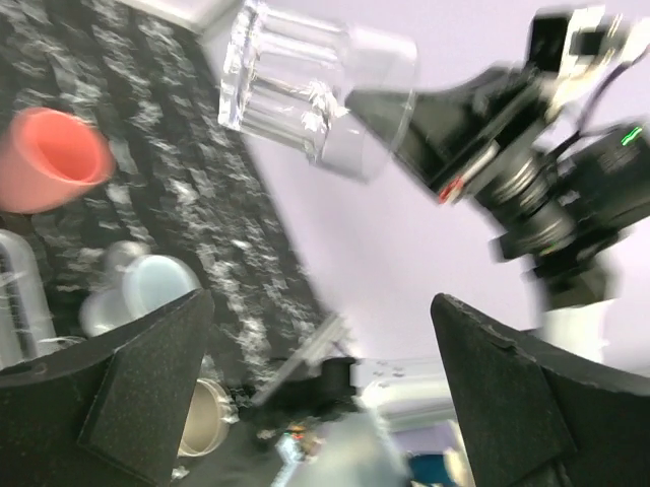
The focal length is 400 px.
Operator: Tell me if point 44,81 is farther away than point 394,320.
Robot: Nope.
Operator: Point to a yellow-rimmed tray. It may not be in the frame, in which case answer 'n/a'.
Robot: n/a
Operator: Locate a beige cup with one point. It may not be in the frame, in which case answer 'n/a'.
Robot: 204,431
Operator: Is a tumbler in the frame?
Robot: Yep.
